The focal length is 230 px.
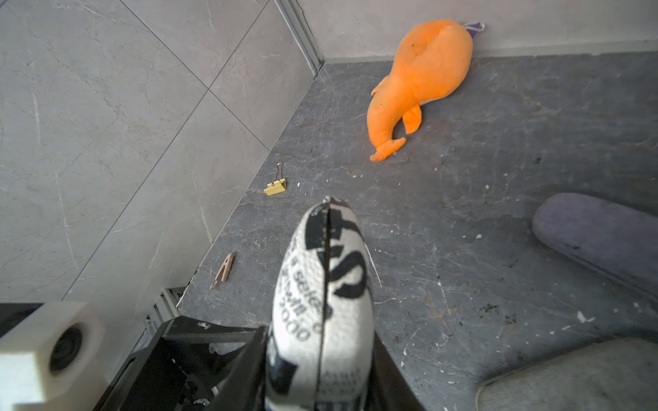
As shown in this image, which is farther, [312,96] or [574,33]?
[312,96]

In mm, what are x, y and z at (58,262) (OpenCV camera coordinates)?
(-480, 99, 428)

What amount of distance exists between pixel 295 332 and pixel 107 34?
558 mm

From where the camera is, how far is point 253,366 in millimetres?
70

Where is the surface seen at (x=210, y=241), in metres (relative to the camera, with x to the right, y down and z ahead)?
(-0.291, 0.092, 0.632)

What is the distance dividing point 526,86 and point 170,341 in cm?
53.4

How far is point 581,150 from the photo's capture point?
0.286 meters

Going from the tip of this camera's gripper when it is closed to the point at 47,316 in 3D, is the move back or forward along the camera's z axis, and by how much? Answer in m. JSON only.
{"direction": "forward", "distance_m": 0.021}

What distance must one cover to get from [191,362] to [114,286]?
18.79 inches

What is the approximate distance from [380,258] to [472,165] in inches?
7.38

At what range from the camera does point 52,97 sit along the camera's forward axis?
1.188 feet

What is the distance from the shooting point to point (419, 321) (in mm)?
300

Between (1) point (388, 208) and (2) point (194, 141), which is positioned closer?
(1) point (388, 208)

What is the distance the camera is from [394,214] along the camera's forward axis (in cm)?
37.3

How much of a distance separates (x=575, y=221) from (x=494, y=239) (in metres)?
0.074

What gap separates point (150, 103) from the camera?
454 mm

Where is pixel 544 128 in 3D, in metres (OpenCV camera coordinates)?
(0.312, -0.098, 0.316)

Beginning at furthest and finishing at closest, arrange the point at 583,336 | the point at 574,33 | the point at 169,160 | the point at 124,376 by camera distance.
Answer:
the point at 169,160 → the point at 574,33 → the point at 583,336 → the point at 124,376

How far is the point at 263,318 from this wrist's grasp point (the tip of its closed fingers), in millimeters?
365

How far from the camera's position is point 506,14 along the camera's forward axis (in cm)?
36.8

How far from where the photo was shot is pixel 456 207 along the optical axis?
0.331m

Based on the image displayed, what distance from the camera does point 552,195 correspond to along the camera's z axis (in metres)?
0.283

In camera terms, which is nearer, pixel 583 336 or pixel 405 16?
pixel 583 336

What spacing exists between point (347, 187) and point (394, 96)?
16.7 centimetres

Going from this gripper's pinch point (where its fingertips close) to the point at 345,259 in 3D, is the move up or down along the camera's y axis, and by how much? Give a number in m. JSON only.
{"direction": "up", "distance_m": 0.035}

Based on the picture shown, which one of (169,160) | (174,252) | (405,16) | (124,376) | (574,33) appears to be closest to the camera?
(124,376)

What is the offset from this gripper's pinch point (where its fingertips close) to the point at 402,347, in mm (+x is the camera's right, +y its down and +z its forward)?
(110, 120, 202)
